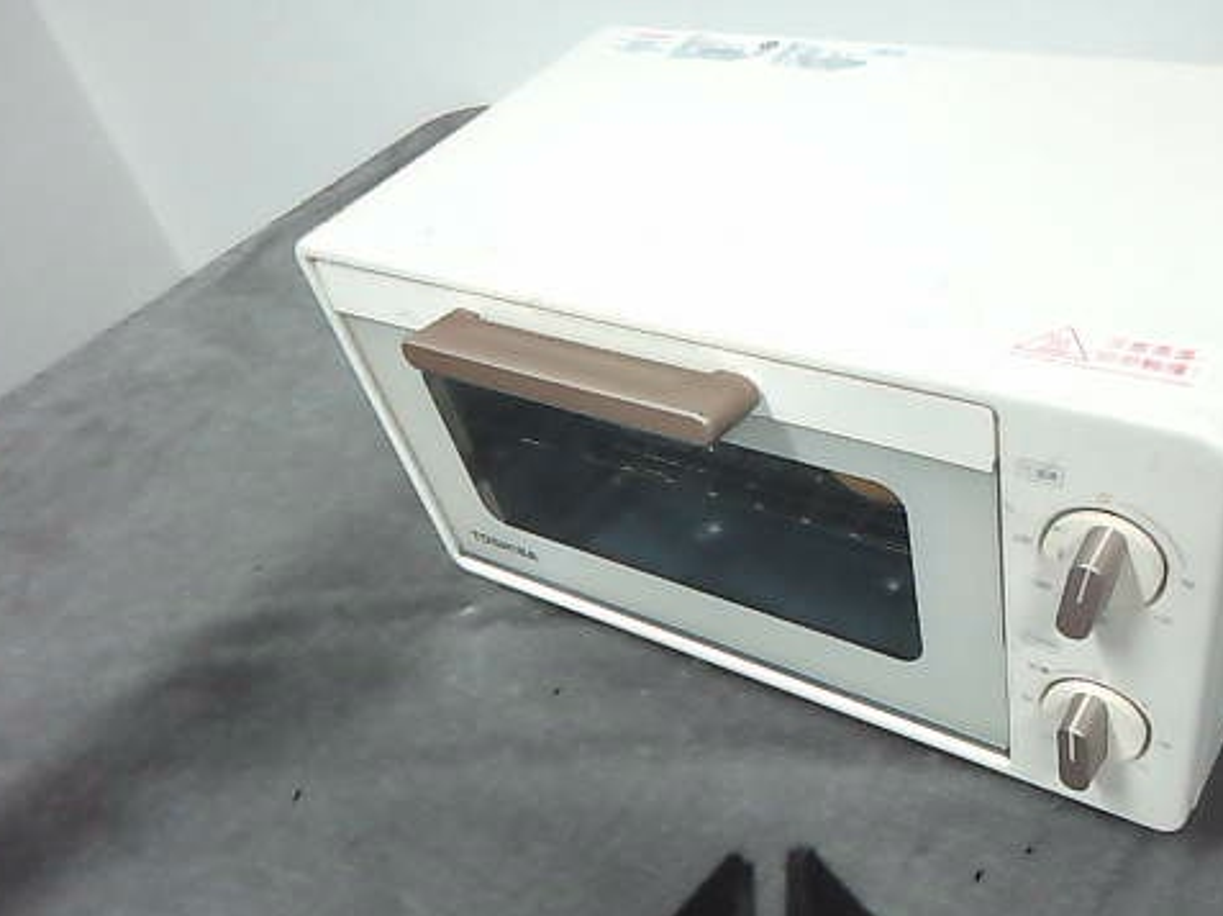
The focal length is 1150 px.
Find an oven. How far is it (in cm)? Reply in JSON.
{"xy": [898, 337], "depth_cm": 33.5}
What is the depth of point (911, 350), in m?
0.329
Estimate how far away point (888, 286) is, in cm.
35.4
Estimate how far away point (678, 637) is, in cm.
51.5
